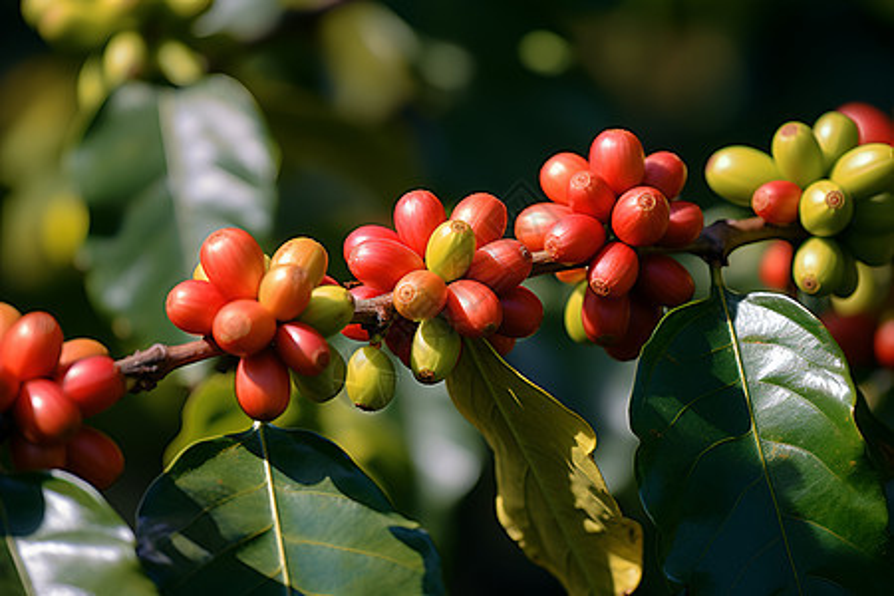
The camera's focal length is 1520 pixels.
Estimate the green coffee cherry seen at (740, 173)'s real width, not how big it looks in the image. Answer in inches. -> approx. 0.5 in
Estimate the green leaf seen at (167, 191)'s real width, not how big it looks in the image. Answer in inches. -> approx. 2.1 in
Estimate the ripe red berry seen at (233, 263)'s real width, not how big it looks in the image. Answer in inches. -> approx. 0.4 in
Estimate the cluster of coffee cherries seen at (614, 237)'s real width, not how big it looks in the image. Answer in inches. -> approx. 1.3 in
